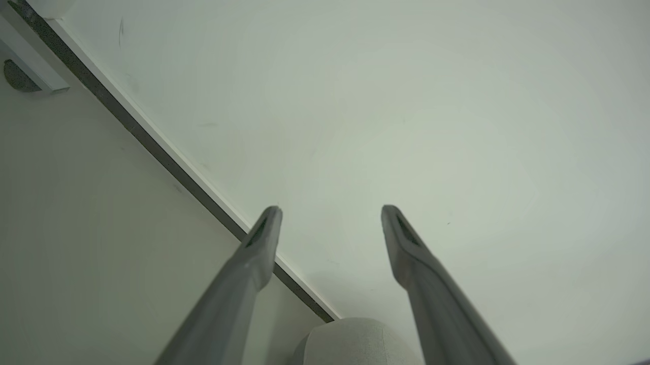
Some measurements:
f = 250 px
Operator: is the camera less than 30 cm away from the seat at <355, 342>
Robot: no
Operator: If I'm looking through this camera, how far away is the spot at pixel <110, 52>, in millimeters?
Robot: Looks like 533 mm.
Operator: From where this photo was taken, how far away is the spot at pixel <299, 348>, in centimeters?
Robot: I'd estimate 68.2 cm.
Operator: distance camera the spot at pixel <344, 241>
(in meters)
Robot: Depth: 0.796 m.
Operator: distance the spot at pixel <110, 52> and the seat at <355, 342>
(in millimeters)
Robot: Looks like 898 mm.
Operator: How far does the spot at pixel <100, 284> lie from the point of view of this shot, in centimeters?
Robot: About 43.8 cm from the camera.
